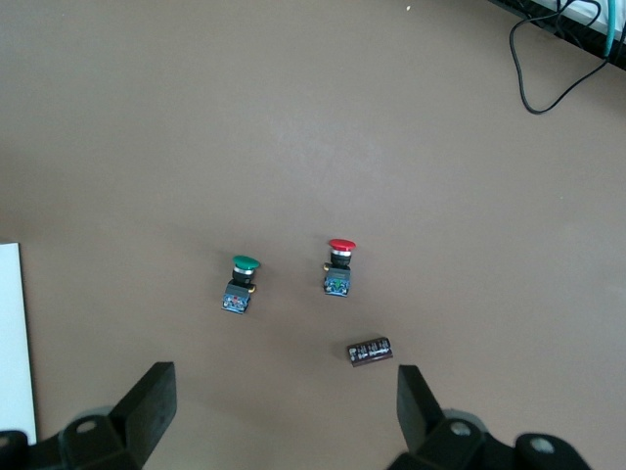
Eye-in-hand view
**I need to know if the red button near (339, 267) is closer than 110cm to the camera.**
Yep.

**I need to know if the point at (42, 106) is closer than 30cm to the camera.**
Nope.

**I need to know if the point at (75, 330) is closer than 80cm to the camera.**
Yep.

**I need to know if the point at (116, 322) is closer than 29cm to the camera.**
Nope.

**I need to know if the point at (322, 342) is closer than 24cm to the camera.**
Nope.

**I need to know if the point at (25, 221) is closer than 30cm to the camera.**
Nope.

